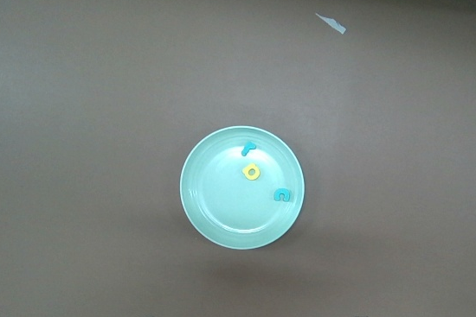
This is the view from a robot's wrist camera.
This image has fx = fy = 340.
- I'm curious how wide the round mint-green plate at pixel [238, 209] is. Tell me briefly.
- The physical width of the round mint-green plate at pixel [238, 209] comes out to 0.198 m.
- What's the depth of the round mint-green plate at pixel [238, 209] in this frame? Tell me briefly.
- In camera coordinates, the round mint-green plate at pixel [238, 209] has a depth of 0.560 m.
